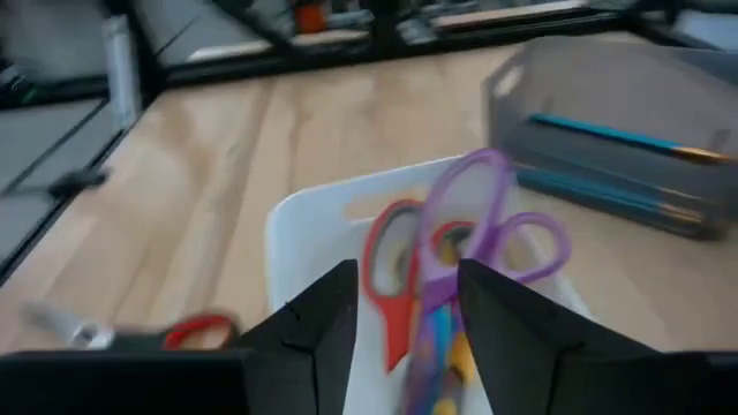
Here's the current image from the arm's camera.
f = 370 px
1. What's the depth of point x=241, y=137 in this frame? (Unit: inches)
The depth is 17.4 in.
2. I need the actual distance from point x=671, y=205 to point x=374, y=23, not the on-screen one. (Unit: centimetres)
About 44.5 cm.
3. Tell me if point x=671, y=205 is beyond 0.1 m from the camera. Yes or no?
Yes.
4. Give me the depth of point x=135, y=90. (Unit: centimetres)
Roughly 51.4 cm from the viewpoint.
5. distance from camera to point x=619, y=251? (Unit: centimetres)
26.0 cm, roughly.
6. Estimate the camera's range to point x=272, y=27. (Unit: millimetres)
I'd estimate 539 mm.
